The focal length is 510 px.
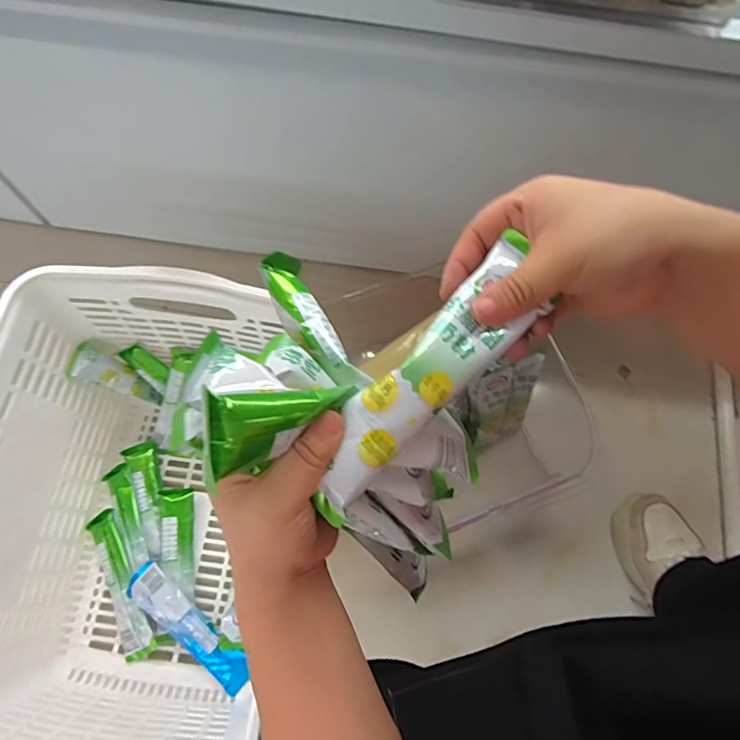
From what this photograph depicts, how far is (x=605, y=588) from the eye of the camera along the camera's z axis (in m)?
0.62

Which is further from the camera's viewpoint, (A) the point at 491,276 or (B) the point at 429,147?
(B) the point at 429,147

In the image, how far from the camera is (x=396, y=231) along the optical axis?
64.2cm

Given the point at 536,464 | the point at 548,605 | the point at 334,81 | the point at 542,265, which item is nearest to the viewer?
the point at 542,265

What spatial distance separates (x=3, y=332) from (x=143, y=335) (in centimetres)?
12.8

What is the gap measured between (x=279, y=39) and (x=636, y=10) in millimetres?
292

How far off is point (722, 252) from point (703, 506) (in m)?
0.53

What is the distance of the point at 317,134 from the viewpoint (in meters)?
0.55

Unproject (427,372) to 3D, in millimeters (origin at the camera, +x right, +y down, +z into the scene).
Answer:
(28, 1, 243)

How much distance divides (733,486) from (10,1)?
943 mm

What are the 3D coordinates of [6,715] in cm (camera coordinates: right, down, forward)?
(-33.8, 32.2, 47.1)

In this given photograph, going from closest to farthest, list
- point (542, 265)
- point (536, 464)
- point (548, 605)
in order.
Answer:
point (542, 265)
point (548, 605)
point (536, 464)

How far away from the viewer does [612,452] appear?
25.73 inches

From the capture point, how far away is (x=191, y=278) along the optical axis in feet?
1.60

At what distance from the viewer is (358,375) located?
10.78 inches

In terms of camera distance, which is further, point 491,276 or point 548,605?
point 548,605

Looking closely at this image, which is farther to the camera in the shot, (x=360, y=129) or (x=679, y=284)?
(x=360, y=129)

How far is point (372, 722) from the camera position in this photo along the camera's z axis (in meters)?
0.26

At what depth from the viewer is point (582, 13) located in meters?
0.39

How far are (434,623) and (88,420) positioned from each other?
463 millimetres

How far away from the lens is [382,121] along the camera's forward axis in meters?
0.51

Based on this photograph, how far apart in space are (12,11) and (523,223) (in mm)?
509

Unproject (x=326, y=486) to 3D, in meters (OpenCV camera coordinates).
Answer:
(-0.021, 0.058, 0.249)
